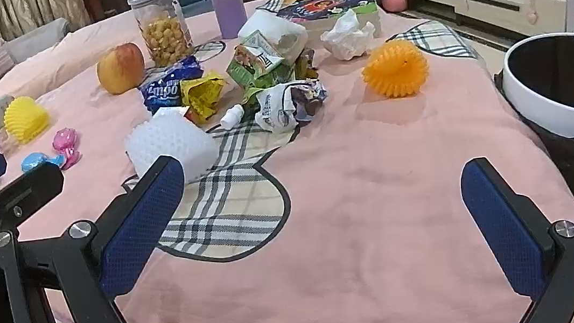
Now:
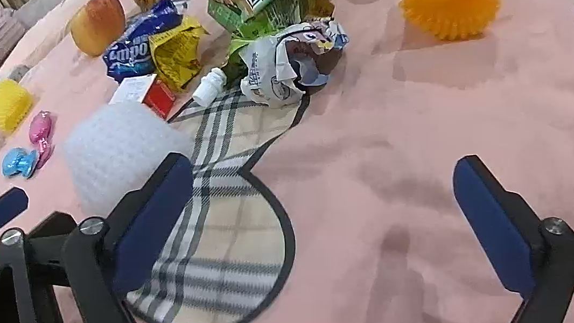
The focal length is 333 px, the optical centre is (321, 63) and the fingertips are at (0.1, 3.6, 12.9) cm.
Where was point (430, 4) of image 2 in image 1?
[381, 73]
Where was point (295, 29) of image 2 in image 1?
[295, 82]
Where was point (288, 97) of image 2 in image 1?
[287, 125]
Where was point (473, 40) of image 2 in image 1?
[409, 97]
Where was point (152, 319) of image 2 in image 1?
[186, 253]
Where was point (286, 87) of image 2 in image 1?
[287, 117]
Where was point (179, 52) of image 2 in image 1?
[205, 95]
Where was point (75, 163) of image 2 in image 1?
[141, 147]
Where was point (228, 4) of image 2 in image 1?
[246, 65]
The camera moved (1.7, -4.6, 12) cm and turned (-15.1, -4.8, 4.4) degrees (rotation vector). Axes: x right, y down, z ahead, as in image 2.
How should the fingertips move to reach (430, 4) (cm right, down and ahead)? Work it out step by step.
In image 1: (381, 73)
Lens distortion: too large to triangulate
Estimated depth ≈ 20.9 cm
Right of the camera ≈ 7.2 cm
Down from the camera ≈ -3.9 cm
Offset = (right, down, depth) - fingertips = (7.2, -3.9, 20.9) - (0.1, 3.6, 12.9) = (7.1, -7.5, 8.0) cm
Would closing now pinch that exact spot? no
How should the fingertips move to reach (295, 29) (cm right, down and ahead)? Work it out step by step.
In image 1: (295, 82)
Lens distortion: small
Without the rotation = (295, 82) rotated by (15.1, 4.8, -4.4) degrees = (321, -6)
Shift in y = -6 - 29 = -35 px
Pixels from centre = -6 - 63 = -69 px
Depth = (focal length · move down - pixels from centre · move ahead) / shift = (333 · (-4.6) - (-69) · 12) / (-35) = (-1531.8 - (-828)) / (-35) = -703.8 / (-35) = 20.1 cm
Right of the camera = (x - centre x) · depth / focal length = (295 - 321) · 20.1 / 333 = -1.6 cm
Down from the camera = (y - centre y) · depth / focal length = (29 - 63) · 20.1 / 333 = -2.1 cm
Offset = (right, down, depth) - fingertips = (-1.6, -2.1, 20.1) - (0.1, 3.6, 12.9) = (-1.7, -5.7, 7.2) cm
Would closing now pinch that exact spot? no
